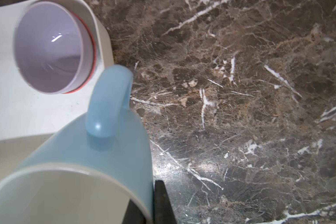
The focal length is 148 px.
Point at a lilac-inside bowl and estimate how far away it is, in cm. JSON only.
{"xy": [48, 48], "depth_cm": 23.6}
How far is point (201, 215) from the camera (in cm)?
31.1
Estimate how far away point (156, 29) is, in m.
0.263
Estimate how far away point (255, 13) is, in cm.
24.5
